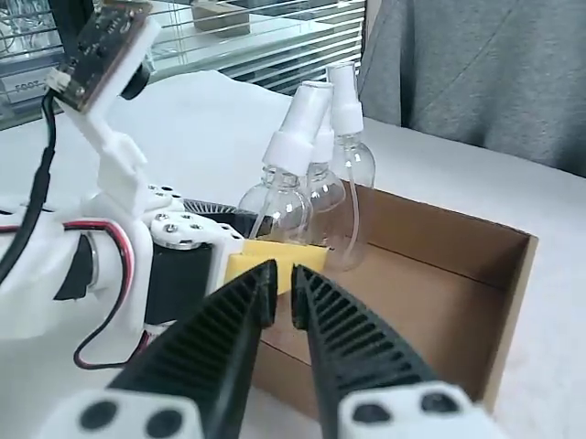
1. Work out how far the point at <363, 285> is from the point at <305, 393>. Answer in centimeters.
Estimated: 12.1 cm.
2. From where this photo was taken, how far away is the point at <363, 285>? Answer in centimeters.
That's 34.2 cm.
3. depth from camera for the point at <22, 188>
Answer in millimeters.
442 mm from the camera.
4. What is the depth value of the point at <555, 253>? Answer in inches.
Roughly 15.2 in from the viewpoint.
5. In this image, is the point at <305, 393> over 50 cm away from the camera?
no
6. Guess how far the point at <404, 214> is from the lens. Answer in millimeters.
Roughly 344 mm.
